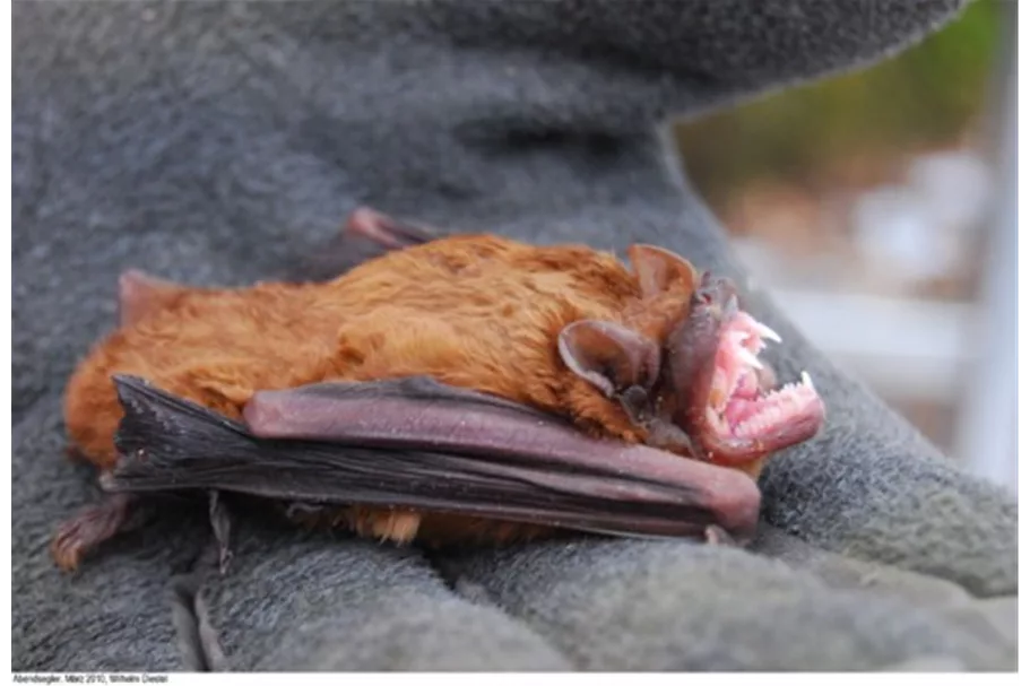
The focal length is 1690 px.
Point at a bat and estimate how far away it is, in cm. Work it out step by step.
Pixel: (441, 394)
Endpoints: (68, 400), (814, 394)
Size in the image = √((814 - 68)² + (400 - 394)²) = 746 px
True size ≈ 8.0 cm
Depth = focal length × true size / size in the image = 1690 × 8.0 / 746 = 18.1 cm
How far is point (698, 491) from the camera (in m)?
0.171
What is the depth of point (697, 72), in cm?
23.6
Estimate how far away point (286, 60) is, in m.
0.244
